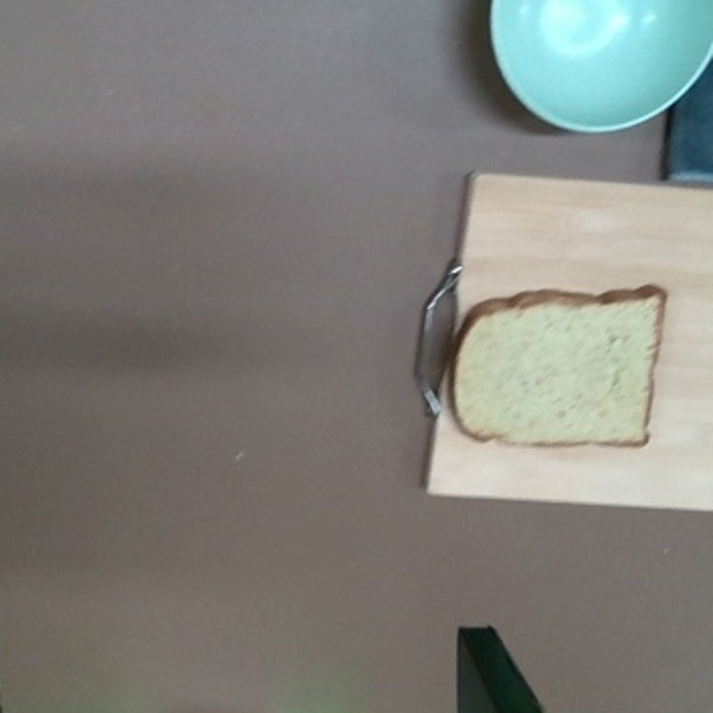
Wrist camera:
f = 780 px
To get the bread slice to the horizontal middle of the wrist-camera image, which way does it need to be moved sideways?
Left
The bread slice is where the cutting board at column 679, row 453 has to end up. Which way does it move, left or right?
Left
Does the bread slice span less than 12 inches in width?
Yes
